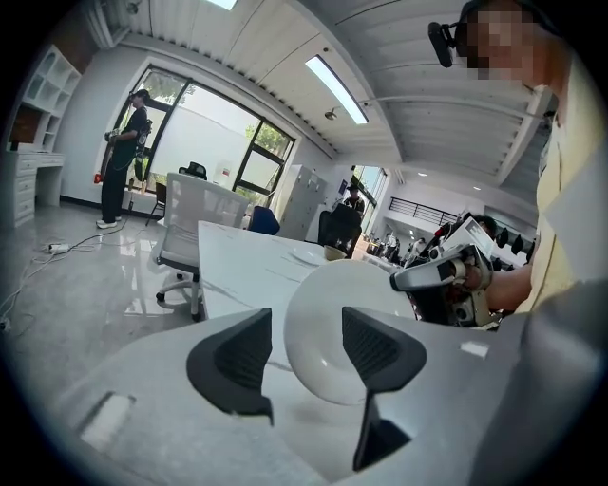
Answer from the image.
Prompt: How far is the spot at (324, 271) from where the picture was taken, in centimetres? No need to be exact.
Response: 16 cm.

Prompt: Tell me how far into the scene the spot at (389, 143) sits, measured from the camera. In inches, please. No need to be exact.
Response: 94 in.

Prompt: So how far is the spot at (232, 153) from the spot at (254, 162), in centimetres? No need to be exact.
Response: 52 cm.

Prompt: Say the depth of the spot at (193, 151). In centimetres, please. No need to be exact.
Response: 195 cm.

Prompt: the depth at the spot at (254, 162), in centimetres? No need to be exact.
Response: 283 cm.

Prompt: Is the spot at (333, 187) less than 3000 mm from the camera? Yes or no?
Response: No.

